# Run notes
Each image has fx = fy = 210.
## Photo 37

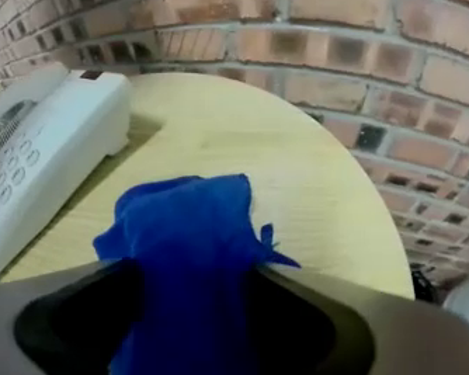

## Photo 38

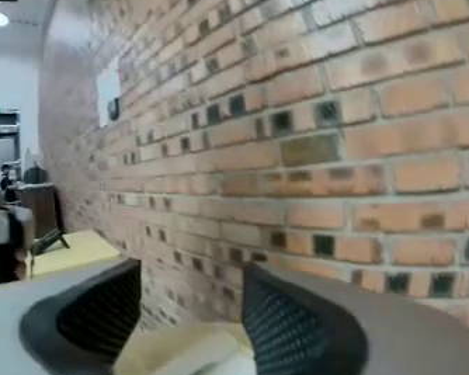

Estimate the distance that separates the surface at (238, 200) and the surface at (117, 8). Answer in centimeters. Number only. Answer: 113.1
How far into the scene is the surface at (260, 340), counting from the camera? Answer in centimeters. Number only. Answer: 9.0
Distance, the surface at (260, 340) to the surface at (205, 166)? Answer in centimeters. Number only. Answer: 50.0
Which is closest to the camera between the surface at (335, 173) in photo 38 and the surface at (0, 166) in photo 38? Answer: surface at (335, 173) in photo 38
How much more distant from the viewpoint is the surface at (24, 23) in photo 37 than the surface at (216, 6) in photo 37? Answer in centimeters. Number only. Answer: 5.6
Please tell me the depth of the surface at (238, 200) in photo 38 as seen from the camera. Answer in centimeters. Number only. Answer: 52.0
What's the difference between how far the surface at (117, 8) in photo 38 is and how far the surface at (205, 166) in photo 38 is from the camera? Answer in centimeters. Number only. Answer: 17.9
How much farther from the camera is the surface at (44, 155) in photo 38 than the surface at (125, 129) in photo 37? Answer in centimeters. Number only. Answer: 273.5
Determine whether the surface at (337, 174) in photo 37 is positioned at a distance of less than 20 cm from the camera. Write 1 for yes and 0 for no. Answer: 1
